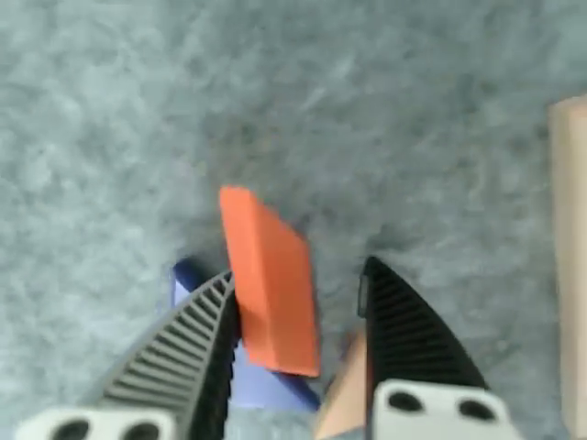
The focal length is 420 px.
Compute the depth of the point at (284,162) in camera coordinates. Roughly is fine.
Roughly 10 centimeters.
If you measured straight from the point at (487,203) to the point at (165,180) with a ruler, what would you get? Roughly is fine.
Roughly 8 centimeters.
What's the depth to the point at (455,207)? Roughly is fine.
Roughly 11 centimeters.
